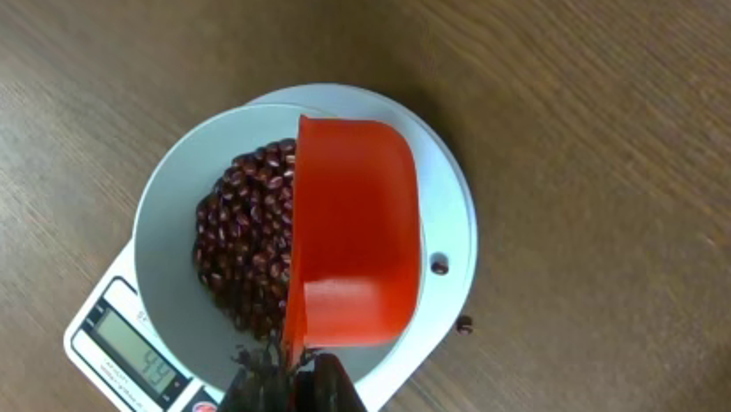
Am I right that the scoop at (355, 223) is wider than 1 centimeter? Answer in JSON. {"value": true}
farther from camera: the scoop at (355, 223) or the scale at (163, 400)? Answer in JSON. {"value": "scale"}
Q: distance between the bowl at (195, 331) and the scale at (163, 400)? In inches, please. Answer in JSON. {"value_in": 3.3}
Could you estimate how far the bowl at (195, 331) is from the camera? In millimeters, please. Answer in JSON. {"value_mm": 248}
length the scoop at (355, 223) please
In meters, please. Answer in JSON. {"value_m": 0.050}
